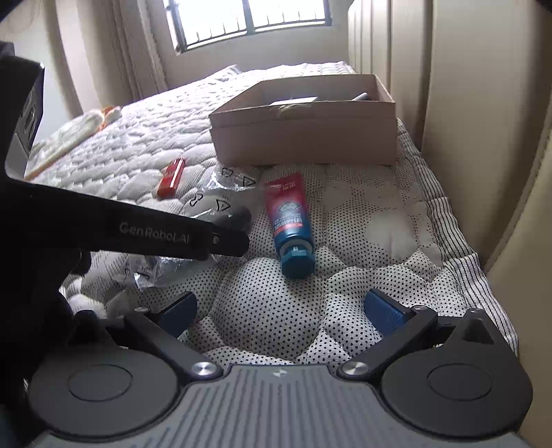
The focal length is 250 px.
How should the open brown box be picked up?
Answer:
Grip one of its side walls
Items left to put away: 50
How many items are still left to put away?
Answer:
There are 50 items left to put away.
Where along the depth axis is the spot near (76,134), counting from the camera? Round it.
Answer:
The camera sees the spot near (76,134) at a depth of 80 cm.
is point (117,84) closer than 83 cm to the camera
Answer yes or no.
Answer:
no
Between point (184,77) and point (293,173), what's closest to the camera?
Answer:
Between point (184,77) and point (293,173), the one that comes first in depth is point (293,173).
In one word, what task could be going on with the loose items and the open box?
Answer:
Tidying
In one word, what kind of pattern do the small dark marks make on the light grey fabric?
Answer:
Speckled
